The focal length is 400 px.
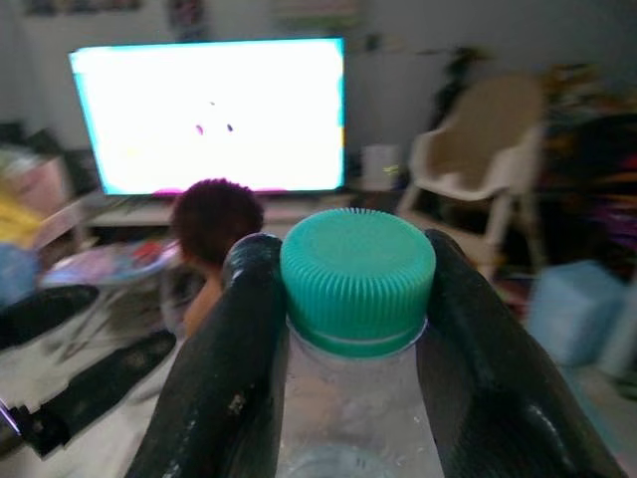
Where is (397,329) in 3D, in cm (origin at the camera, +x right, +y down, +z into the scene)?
(1.4, 1.7, 7.2)

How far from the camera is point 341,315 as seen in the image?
0.230 ft

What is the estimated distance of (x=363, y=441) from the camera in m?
0.126

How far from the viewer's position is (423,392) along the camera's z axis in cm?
8.0

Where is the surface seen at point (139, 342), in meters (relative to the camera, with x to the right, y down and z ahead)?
(-0.103, 0.060, 0.229)

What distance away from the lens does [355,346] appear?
73 mm

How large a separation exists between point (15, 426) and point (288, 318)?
7.84 inches

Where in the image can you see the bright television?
[208, 116]

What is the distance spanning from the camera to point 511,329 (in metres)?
0.064

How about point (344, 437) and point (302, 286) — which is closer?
point (302, 286)

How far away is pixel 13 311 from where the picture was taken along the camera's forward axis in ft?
0.785

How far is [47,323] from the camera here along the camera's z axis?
9.91 inches

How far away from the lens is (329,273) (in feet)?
0.232

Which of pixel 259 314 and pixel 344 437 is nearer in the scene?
pixel 259 314

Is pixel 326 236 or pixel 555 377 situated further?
pixel 326 236

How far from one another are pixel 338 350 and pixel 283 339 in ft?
0.037

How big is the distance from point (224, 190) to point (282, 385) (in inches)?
28.73

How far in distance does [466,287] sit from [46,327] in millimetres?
275
